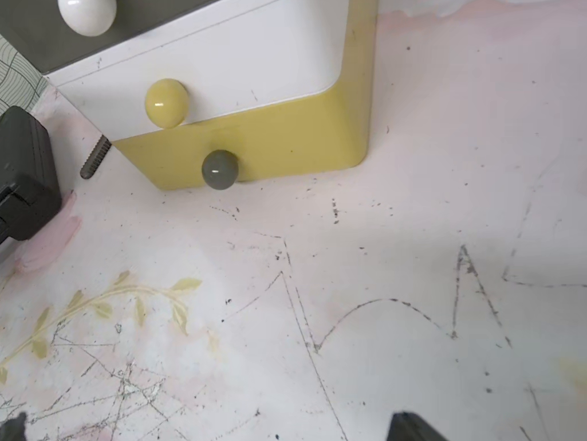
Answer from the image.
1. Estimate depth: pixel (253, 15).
19.4 cm
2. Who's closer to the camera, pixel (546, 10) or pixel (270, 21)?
pixel (270, 21)
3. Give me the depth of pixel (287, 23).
19.7 cm
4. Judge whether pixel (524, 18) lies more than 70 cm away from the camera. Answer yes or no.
no
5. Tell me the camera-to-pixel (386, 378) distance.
22.5 cm
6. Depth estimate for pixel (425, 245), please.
25.4 cm
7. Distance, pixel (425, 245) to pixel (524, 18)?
17.4 cm
